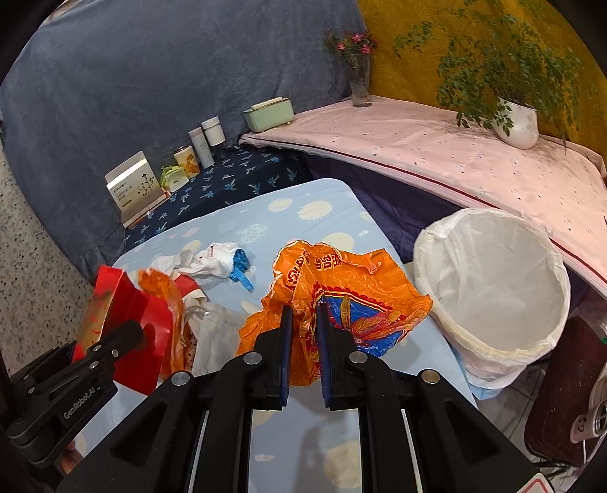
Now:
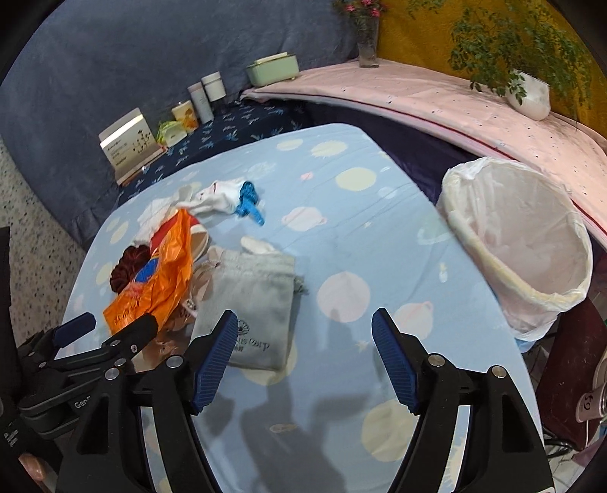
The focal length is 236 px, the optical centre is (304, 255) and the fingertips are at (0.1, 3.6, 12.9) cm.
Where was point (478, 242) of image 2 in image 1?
[439, 308]
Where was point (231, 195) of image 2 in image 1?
[225, 260]
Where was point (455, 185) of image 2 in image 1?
[427, 245]
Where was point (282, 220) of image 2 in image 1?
[270, 286]
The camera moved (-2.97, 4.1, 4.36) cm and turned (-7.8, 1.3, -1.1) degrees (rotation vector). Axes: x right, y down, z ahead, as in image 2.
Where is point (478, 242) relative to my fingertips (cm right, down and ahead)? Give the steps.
Same point in image 1: (439, 308)
Lens distortion: too large to triangulate
Depth by eye ≈ 18.1 cm
Right of the camera ≈ 16.6 cm
Down from the camera ≈ -1.2 cm
From the fingertips = (right, down, depth) − fingertips = (16.6, -1.2, 18.1) − (0.1, 3.6, 12.9) = (16.5, -4.8, 5.2) cm
If I closed now, would that point be between the fingertips? no
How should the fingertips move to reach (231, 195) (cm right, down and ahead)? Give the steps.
Same point in image 1: (225, 260)
Lens distortion: too large to triangulate
Depth by eye ≈ 30.9 cm
Right of the camera ≈ -10.2 cm
Down from the camera ≈ -8.3 cm
From the fingertips = (right, down, depth) − fingertips = (-10.2, -8.3, 30.9) − (0.1, 3.6, 12.9) = (-10.3, -11.9, 18.0) cm
If I closed now, would that point be between the fingertips? no
